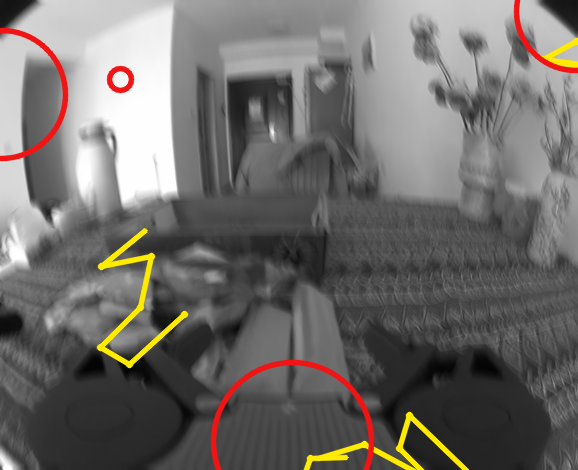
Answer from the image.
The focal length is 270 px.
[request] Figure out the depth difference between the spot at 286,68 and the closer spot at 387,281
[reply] 346.4 cm.
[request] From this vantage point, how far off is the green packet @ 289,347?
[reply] 18.8 cm.
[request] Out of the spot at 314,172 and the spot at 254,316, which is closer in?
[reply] The spot at 254,316.
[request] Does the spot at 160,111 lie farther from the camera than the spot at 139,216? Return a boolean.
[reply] True
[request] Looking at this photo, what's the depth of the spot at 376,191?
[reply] 204.3 cm.
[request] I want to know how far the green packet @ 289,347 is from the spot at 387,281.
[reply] 19.2 cm.
